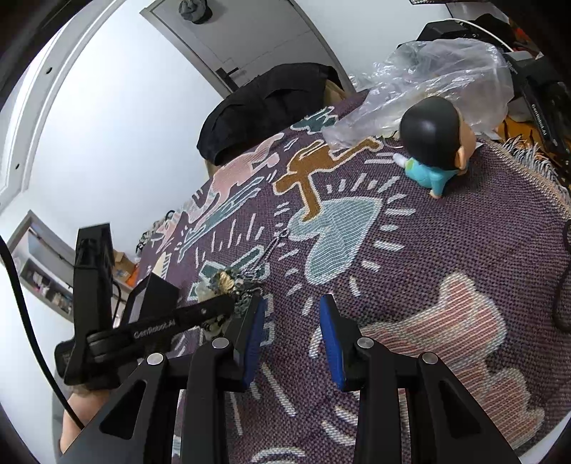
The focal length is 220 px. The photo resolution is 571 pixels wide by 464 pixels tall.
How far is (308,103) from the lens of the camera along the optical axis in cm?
50.7

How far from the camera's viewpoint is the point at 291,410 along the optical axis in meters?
0.134

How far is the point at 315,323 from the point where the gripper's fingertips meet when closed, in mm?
52

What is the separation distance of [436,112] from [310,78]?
0.541m

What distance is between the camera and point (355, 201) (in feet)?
0.733

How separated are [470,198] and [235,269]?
27.0 centimetres

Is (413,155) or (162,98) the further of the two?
(162,98)

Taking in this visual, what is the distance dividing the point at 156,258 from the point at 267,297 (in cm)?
44.8

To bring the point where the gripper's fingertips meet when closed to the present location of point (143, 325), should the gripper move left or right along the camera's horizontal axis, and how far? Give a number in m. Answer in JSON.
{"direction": "left", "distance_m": 0.096}

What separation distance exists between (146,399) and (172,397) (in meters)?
0.018

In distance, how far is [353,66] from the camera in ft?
3.481

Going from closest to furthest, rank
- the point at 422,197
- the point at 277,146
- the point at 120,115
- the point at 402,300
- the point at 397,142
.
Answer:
1. the point at 402,300
2. the point at 422,197
3. the point at 397,142
4. the point at 277,146
5. the point at 120,115

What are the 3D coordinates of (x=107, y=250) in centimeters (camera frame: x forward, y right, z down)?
(14.8, -16.3, 0.4)

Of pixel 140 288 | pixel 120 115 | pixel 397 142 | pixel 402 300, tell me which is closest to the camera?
pixel 402 300

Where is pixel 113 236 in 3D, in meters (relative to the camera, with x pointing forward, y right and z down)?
(1.895, -1.973, -0.109)

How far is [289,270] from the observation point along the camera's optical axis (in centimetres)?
22.4

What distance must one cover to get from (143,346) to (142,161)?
1.964m

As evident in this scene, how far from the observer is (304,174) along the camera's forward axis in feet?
1.035

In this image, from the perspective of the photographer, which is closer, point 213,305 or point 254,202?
point 213,305

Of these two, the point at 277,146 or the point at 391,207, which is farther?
the point at 277,146

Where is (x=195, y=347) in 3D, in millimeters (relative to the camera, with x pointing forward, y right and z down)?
(233, -116, 125)

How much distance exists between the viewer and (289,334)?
6.98 inches

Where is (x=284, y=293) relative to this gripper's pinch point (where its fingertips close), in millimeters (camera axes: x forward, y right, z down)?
(79, -5, 9)

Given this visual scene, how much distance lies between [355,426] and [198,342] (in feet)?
0.667

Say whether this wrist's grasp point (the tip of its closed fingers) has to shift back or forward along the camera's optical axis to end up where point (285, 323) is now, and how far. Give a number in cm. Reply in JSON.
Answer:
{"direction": "forward", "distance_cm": 5.8}

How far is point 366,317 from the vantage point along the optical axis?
5.83 inches

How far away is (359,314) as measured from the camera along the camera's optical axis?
153 mm
